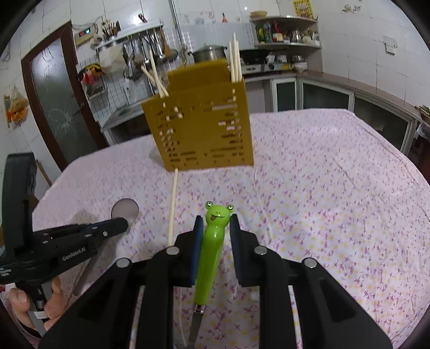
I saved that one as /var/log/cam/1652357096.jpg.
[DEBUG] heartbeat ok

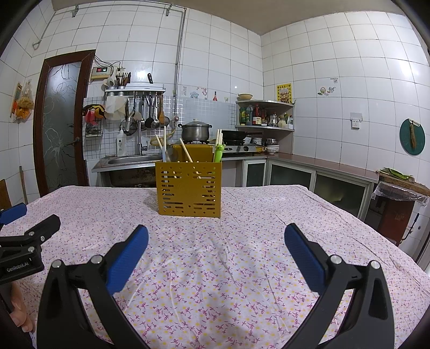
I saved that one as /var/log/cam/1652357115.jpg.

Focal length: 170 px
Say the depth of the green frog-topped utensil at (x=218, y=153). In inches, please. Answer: Estimated at 16.2 inches.
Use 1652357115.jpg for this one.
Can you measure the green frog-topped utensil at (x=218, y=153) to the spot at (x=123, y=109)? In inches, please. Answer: I get 49.2 inches.
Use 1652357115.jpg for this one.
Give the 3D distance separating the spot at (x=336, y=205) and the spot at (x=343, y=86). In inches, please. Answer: I get 50.4 inches.
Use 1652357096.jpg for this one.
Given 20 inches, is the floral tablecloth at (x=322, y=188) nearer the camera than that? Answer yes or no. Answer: Yes
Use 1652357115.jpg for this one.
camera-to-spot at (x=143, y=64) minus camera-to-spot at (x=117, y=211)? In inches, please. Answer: Roughly 35.5 inches farther from the camera.
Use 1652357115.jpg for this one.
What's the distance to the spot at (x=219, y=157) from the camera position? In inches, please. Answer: I'd say 16.3 inches.
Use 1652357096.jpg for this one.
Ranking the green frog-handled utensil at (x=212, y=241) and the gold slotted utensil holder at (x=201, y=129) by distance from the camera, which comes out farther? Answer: That would be the gold slotted utensil holder.
